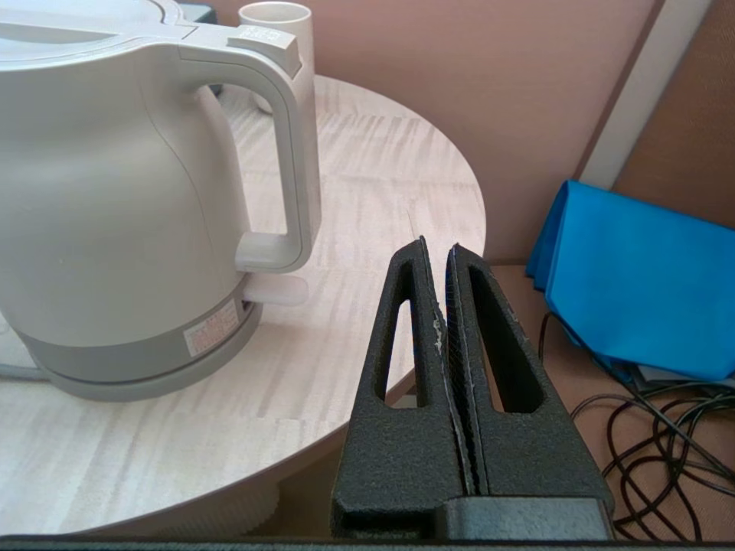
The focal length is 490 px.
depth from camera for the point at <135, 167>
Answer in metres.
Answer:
Roughly 0.208 m from the viewpoint.
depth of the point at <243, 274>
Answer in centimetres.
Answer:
Around 29.0 cm.
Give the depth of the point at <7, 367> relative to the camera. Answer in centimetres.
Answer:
Depth: 30.9 cm.
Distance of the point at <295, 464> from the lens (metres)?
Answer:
0.275 m.
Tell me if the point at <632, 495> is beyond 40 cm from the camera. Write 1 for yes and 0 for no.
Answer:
1
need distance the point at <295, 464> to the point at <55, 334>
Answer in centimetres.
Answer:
Roughly 14.0 cm.
